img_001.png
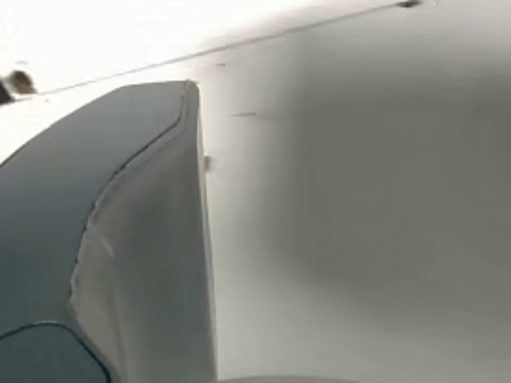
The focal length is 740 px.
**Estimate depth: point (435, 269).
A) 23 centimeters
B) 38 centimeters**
A

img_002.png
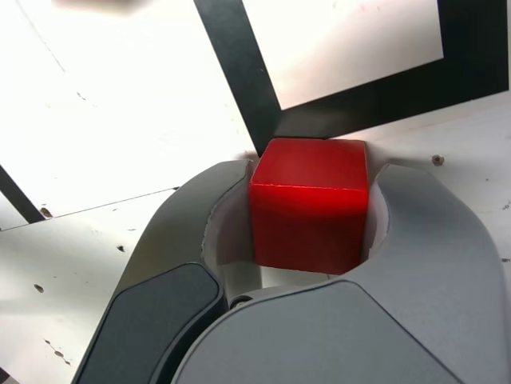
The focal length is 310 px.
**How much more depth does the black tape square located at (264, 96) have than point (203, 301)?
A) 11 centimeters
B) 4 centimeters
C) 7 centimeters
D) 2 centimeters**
C

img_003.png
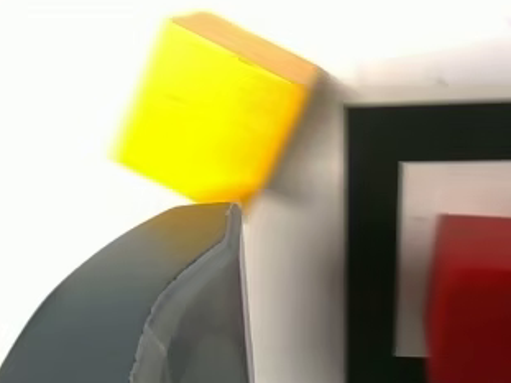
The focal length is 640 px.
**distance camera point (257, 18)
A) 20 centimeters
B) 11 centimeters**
A

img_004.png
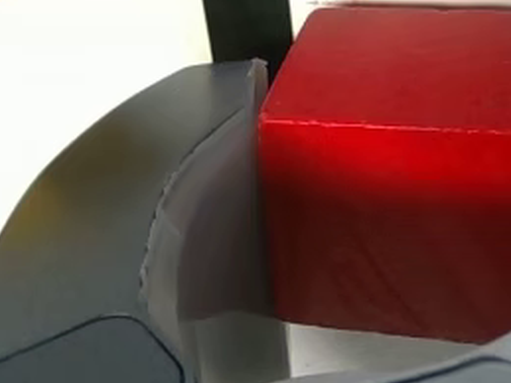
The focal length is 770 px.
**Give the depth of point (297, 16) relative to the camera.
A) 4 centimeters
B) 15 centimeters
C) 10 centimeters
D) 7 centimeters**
B

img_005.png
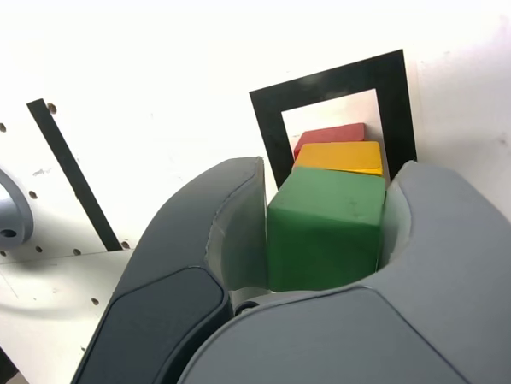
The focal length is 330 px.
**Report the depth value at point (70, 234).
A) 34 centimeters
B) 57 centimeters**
A

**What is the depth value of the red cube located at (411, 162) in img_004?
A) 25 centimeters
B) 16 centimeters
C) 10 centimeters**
C

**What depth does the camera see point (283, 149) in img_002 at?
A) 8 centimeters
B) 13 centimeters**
B

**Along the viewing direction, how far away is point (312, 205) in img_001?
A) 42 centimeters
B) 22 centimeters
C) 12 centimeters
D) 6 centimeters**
B

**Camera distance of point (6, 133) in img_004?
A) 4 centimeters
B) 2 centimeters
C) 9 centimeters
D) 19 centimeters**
D

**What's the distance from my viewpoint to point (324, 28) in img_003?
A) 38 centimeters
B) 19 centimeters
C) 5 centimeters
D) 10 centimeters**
B

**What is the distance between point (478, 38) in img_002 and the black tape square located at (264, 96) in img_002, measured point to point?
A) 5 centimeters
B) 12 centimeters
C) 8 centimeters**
C

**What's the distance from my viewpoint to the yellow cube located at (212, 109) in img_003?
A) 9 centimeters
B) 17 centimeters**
B

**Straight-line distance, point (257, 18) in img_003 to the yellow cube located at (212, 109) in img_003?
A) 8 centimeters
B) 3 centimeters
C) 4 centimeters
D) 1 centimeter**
C

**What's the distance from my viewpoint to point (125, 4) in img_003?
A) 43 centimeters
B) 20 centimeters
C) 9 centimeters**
B

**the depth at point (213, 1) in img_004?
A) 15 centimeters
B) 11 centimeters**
A

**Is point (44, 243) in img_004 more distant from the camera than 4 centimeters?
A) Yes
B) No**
A

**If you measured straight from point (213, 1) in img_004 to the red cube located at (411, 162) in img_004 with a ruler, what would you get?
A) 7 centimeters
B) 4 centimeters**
A

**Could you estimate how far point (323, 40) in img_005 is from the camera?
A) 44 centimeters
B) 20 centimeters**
B

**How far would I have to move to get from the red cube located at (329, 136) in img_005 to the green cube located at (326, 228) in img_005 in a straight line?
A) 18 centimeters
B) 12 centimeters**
B

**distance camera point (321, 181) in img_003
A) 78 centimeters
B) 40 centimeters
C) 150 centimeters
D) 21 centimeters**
D

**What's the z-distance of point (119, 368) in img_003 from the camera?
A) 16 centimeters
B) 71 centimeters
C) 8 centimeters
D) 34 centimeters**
C

